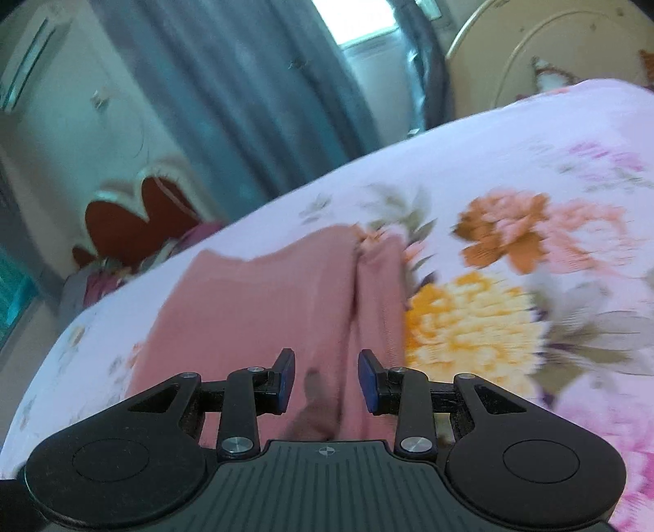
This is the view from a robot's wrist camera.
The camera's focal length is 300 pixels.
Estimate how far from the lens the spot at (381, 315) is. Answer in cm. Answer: I'd estimate 21.5 cm.
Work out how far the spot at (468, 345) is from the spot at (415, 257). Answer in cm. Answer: Around 10.4 cm, point to point.
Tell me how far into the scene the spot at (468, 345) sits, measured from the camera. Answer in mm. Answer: I'd say 181 mm.
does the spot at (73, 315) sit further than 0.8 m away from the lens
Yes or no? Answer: Yes.
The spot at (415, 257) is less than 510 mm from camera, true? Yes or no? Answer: Yes.
